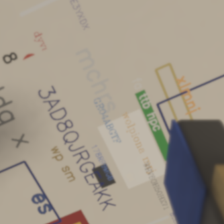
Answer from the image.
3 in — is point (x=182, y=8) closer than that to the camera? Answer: No.
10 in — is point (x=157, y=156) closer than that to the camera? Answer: Yes.
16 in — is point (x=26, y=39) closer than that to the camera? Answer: Yes.
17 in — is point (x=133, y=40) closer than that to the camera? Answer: Yes.
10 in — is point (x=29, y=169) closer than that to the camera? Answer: Yes.
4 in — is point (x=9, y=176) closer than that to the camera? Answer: No.
